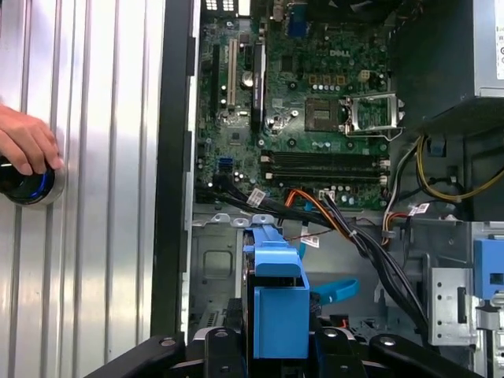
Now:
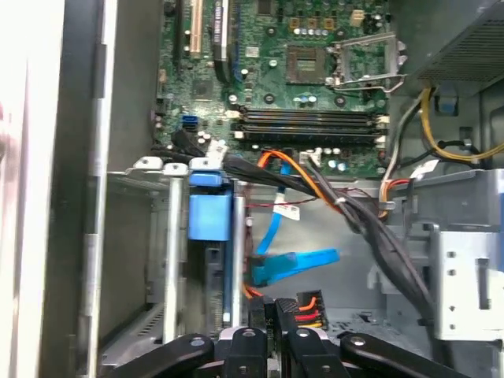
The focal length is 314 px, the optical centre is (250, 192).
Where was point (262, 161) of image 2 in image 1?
[289, 200]
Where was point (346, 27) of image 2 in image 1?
[354, 82]
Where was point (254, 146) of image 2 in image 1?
[280, 184]
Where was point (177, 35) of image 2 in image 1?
[213, 88]
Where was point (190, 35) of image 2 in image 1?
[226, 90]
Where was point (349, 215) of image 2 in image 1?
[360, 245]
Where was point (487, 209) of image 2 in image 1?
[465, 250]
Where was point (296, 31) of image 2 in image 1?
[314, 86]
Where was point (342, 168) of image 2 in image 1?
[352, 201]
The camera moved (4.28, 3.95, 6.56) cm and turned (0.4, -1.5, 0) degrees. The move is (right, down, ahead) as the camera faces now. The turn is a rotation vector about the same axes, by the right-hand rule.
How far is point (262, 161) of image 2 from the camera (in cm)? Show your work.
Same point in image 1: (289, 200)
Lens distortion: small
With the camera's turn undone = (289, 200) rotated by (-0.4, 1.5, 0) degrees = (297, 202)
Parallax in y = 202 - 161 = 41 px
Pixels from centre = 202 - 192 = 10 px
Depth = (focal length · move down - pixels from centre · move ahead) / parallax = (314 · 3.95 - 10 · 6.56) / 41 = (1240.3 - 65.6) / 41 = 1174.7 / 41 = 28.7 cm
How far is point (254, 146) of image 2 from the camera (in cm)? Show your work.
Same point in image 1: (280, 184)
Lens distortion: small
With the camera's turn undone = (280, 184) rotated by (-0.4, 1.5, 0) degrees = (288, 186)
Parallax in y = 186 - 146 = 40 px
Pixels from centre = 186 - 192 = -6 px
Depth = (focal length · move down - pixels from centre · move ahead) / parallax = (314 · 3.95 - (-6) · 6.56) / 40 = (1240.3 - (-39.36)) / 40 = 1279.66 / 40 = 32.0 cm
